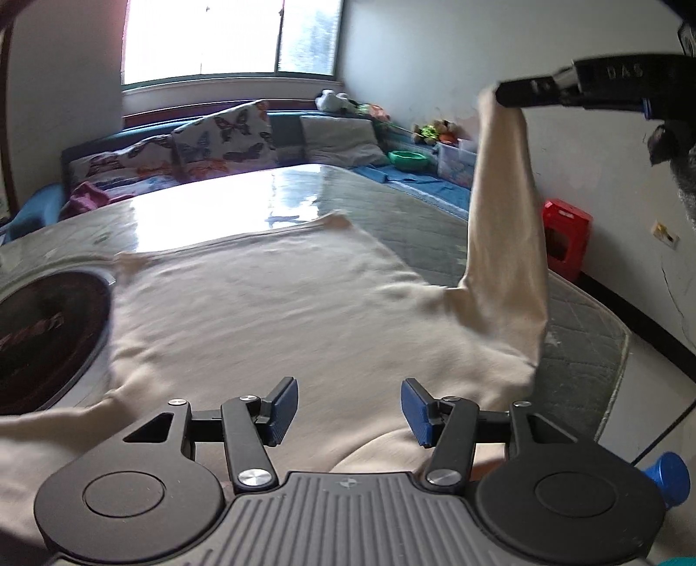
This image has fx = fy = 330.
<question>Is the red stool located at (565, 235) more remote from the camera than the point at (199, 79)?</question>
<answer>No.</answer>
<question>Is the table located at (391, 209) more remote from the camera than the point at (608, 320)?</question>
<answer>Yes.</answer>
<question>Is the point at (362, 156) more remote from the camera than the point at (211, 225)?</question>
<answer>Yes.</answer>
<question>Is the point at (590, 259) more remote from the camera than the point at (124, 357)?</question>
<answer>Yes.</answer>
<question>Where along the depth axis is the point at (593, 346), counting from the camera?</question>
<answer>10.5 in.</answer>
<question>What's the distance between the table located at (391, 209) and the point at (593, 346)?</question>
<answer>13.9 in.</answer>
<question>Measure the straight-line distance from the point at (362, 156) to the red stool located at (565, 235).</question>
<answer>54.8 in.</answer>
